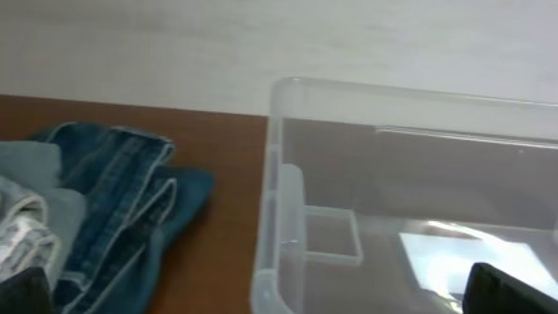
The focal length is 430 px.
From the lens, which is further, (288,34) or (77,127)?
(288,34)

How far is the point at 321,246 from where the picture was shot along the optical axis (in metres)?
0.39

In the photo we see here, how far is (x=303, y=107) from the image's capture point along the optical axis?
1.199 feet

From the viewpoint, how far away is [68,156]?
38.7 cm

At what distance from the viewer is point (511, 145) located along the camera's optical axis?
0.40 meters

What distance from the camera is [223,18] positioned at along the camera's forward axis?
0.58 metres

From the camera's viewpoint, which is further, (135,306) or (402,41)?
(402,41)

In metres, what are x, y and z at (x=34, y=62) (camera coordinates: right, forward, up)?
(-0.359, 0.602, 0.139)

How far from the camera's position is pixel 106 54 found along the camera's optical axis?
0.60 metres

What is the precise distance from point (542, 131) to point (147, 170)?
1.186ft

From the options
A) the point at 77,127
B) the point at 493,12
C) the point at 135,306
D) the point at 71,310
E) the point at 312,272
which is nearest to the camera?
the point at 71,310

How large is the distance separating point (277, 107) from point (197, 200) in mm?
122

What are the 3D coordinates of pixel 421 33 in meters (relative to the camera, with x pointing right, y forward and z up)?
(0.196, 0.589, 0.172)

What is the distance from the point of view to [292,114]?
0.37 metres

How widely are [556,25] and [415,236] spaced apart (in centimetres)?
39.4

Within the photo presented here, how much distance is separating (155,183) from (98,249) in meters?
0.08

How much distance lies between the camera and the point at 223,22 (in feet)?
1.90

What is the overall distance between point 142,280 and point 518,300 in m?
0.28

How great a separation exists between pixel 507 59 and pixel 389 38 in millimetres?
173

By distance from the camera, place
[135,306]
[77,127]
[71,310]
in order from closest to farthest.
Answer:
[71,310], [135,306], [77,127]

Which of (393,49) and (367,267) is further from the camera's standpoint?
(393,49)

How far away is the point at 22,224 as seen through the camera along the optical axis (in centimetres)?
22.9

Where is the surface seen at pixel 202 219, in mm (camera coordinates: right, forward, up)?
(-75, 413, -60)
